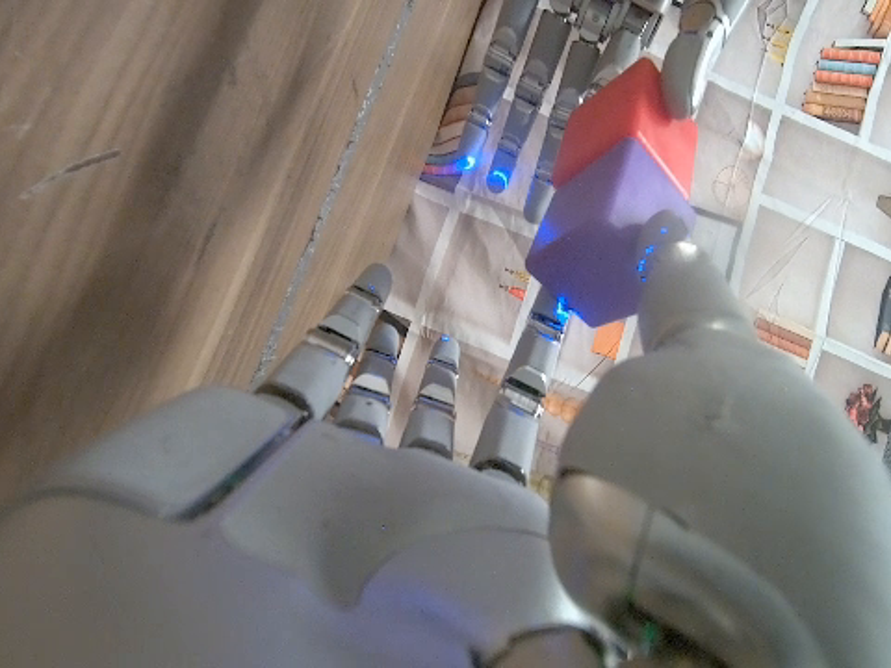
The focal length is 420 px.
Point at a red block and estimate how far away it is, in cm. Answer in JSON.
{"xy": [630, 117], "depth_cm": 13.5}
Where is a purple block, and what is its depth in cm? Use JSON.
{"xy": [583, 256], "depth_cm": 13.4}
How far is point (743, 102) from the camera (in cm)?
65.9
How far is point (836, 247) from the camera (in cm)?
65.4
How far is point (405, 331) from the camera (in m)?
0.597
